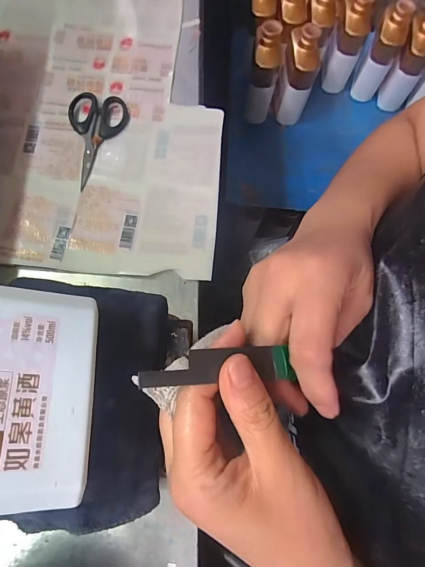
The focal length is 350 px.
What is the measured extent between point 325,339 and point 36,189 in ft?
1.154

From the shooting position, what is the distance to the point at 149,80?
44.4 cm

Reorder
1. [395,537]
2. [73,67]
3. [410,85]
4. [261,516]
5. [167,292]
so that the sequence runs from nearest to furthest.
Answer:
[261,516]
[395,537]
[167,292]
[73,67]
[410,85]

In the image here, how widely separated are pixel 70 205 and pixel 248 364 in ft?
1.019

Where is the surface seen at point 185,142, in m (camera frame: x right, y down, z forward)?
(-0.033, -0.156, 0.409)

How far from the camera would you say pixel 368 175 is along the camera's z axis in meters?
0.287

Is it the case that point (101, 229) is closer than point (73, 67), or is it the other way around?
point (101, 229)

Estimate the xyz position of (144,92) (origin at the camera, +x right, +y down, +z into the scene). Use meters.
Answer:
(-0.083, -0.225, 0.437)

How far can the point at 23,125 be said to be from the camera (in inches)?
16.16

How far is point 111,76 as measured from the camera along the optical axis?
0.446 metres

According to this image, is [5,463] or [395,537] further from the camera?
[395,537]

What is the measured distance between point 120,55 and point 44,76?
97 millimetres

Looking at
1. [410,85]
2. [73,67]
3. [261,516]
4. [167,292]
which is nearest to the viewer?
[261,516]

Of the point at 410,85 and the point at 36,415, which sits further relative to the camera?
the point at 410,85

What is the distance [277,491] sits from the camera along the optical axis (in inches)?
5.59

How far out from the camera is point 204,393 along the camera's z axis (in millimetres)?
155

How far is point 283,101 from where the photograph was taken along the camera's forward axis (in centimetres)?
82.7

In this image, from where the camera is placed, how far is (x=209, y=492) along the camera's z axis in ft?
0.453

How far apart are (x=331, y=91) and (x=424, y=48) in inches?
7.88

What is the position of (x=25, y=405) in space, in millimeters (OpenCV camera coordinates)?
(-92, 60, 158)

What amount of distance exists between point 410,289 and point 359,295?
32 millimetres

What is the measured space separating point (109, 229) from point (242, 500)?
0.989 feet

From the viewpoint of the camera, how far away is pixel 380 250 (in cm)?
22.6
